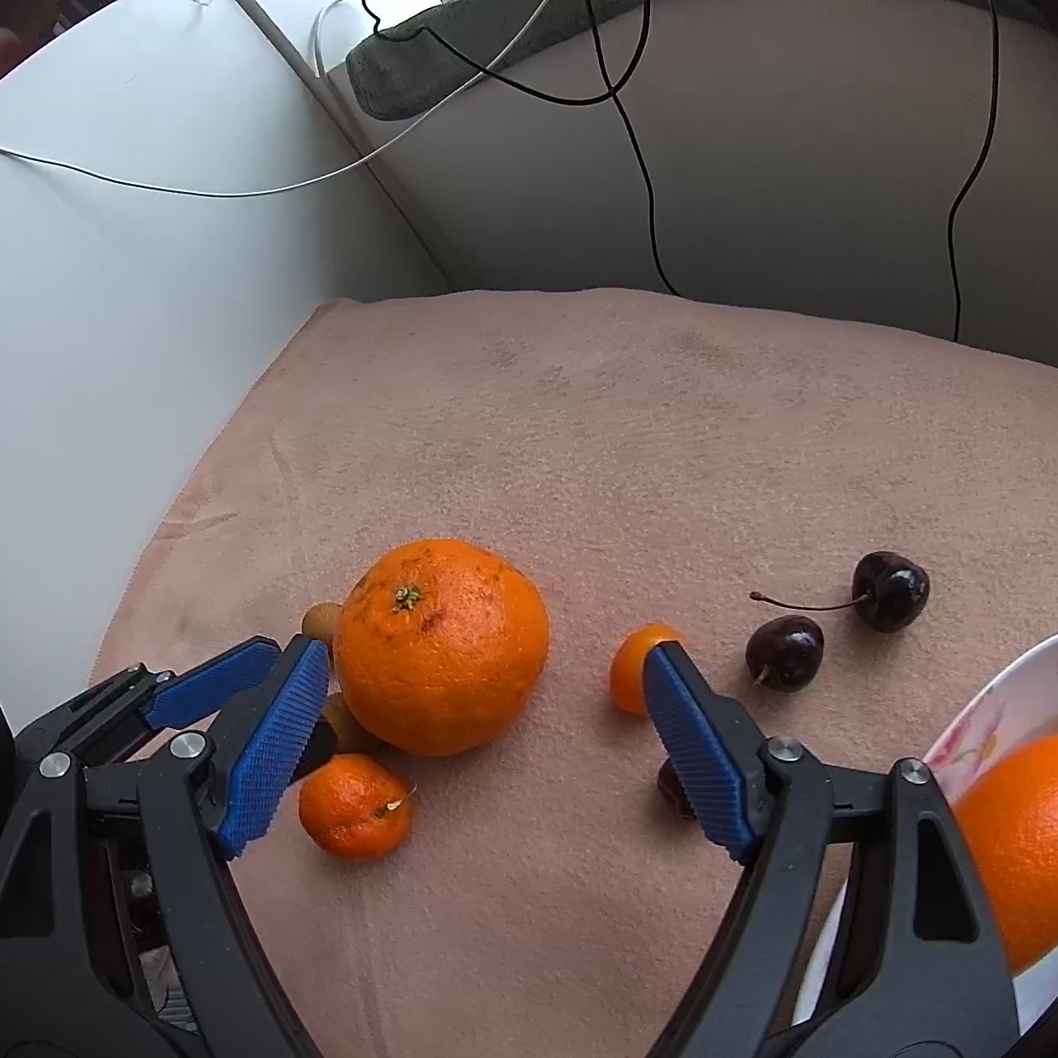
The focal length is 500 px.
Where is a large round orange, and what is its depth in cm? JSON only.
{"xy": [443, 633], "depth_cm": 14.2}
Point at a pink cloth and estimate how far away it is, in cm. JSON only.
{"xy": [660, 456], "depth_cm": 19.5}
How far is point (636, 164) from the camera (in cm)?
28.4
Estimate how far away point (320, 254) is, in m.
0.41
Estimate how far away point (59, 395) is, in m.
0.26
